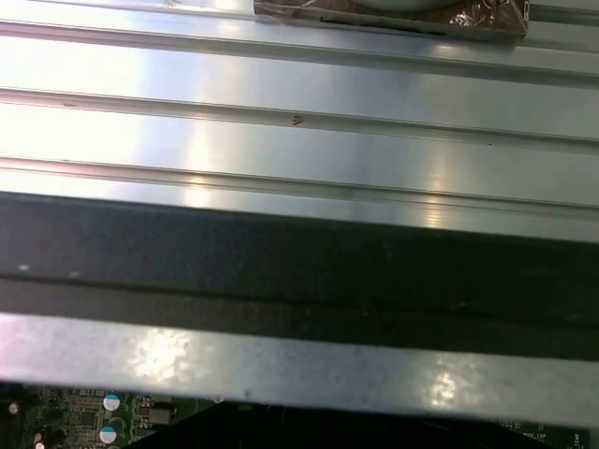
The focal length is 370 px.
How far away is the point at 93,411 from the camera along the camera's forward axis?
0.179 meters

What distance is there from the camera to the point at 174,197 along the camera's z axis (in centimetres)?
21.2

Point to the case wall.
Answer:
[299, 253]

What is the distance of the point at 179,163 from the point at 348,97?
0.106 metres

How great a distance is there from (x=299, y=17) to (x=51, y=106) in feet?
0.503

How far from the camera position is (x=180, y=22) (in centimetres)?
21.7

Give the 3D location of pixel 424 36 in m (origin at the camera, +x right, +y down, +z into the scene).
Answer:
(0.076, -0.115, 0.221)

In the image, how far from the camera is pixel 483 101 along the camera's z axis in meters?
0.220

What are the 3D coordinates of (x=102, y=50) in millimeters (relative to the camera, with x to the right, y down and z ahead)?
(-114, -104, 214)

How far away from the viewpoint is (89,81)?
0.699ft

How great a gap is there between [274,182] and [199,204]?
4.5cm

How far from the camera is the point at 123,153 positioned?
21.1 cm

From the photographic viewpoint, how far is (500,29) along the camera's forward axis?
0.213 m

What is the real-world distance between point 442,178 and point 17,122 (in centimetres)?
24.8

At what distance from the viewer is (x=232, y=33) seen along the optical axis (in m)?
0.217
